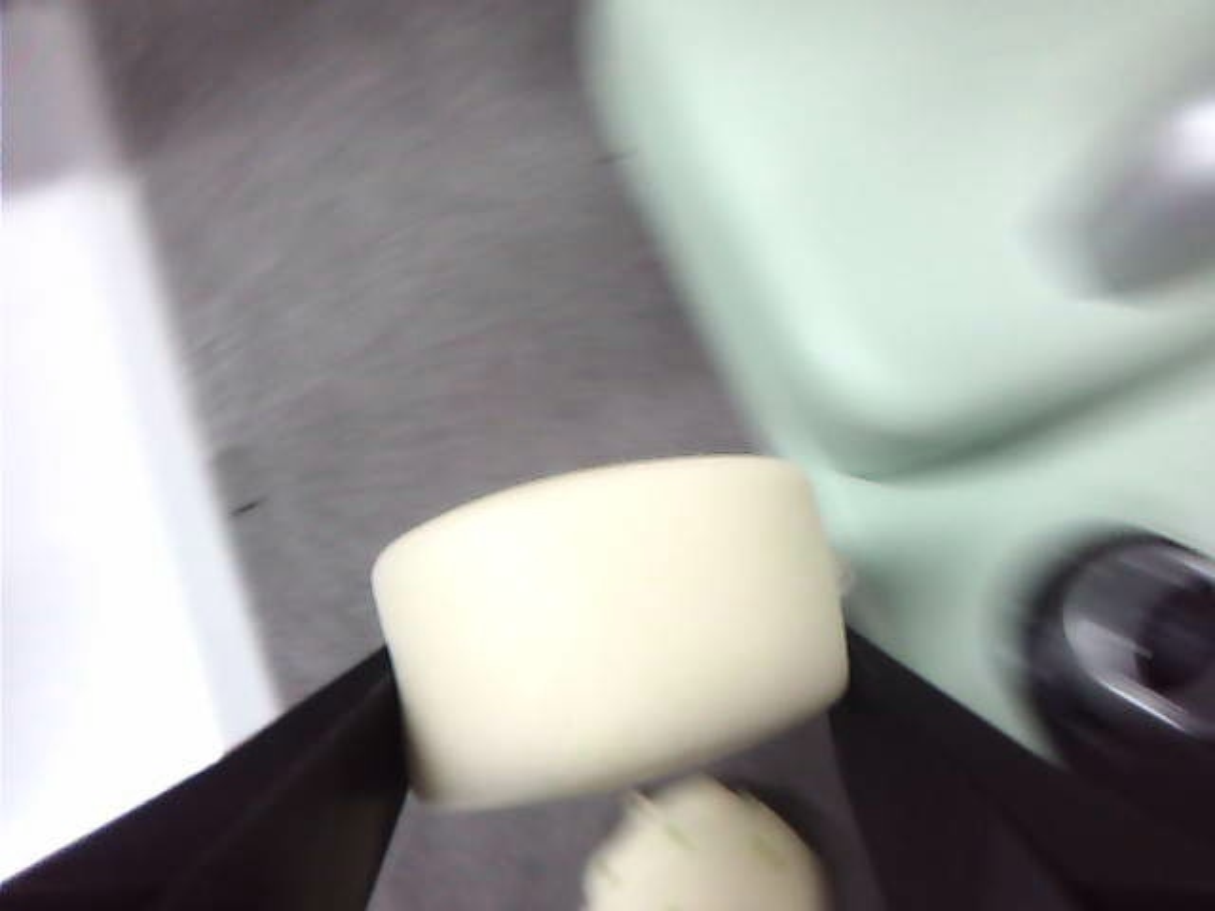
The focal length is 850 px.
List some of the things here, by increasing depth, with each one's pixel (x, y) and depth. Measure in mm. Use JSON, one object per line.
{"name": "shiny metal object", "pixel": [1153, 223], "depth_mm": 143}
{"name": "black round knob", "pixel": [1121, 638], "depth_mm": 155}
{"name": "mint green container", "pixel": [868, 213], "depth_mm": 167}

